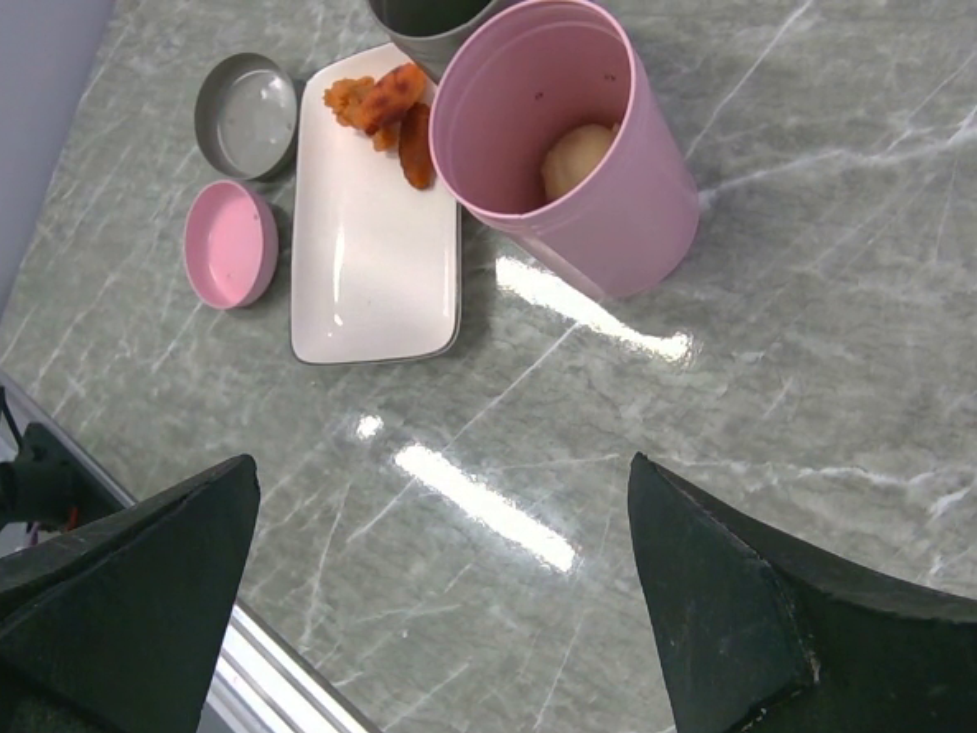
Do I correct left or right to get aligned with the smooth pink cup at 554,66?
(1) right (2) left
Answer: 1
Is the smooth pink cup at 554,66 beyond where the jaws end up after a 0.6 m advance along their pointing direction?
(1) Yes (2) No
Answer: 2
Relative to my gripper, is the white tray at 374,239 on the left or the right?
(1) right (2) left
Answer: 2
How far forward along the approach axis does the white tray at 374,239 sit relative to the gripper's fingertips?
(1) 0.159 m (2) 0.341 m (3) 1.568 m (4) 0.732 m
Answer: 2
